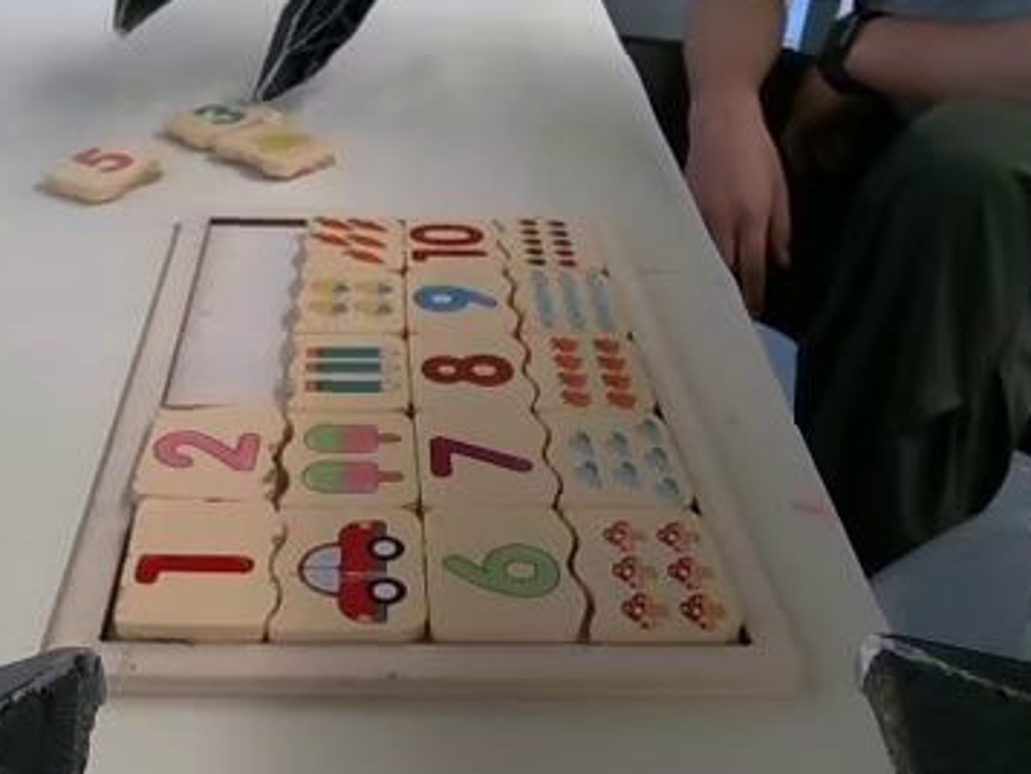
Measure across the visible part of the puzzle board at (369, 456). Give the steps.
True size: about 13.6 cm
Edges: (105, 456), (714, 456)
Size in pixels = 714 - 105 = 609 px
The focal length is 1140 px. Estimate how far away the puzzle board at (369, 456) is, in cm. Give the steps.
Distance = focal length * true size / size in pixels = 1140 * 13.6 / 609 = 25.5 cm
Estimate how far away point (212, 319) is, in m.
0.30
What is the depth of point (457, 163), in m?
0.40
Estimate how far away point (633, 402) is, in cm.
26.9
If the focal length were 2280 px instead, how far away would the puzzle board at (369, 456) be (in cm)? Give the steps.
Distance = focal length * true size / size in pixels = 2280 * 13.6 / 609 = 50.9 cm
